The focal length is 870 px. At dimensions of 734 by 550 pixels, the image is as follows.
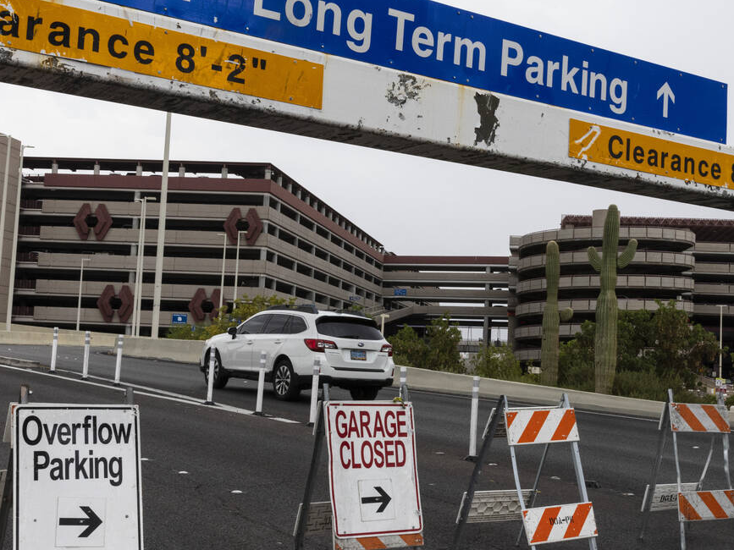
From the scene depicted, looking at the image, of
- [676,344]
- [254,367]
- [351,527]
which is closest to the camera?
[351,527]

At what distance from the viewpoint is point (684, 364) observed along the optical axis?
49548 millimetres

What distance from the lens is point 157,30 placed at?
605 centimetres

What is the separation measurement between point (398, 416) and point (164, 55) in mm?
3046

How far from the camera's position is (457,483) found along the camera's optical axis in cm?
949

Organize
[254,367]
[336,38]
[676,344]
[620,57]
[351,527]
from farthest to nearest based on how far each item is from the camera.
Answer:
[676,344] → [254,367] → [620,57] → [336,38] → [351,527]

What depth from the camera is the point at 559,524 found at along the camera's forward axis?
6343mm

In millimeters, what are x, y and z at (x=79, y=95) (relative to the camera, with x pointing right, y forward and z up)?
(-2054, 6114, 1284)

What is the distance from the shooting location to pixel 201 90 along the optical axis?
611 cm

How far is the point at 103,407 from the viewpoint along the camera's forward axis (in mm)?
5162

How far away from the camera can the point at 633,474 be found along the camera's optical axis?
10883 mm

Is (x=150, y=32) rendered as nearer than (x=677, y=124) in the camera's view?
Yes

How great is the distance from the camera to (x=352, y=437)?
5930 millimetres

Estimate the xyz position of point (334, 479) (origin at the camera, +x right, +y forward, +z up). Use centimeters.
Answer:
(-21, 568, -134)

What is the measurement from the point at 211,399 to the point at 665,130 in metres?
10.1

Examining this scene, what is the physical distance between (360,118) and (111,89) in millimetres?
1899

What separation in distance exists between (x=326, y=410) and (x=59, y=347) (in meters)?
38.3

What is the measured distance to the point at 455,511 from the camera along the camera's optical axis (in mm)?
8072

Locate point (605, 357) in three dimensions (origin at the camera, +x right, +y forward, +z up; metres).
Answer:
(6.84, 25.01, -2.36)

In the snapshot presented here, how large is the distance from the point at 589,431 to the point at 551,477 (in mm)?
5833

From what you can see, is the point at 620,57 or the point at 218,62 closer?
the point at 218,62

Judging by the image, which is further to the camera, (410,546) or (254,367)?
(254,367)

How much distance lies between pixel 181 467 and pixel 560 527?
4.56 meters
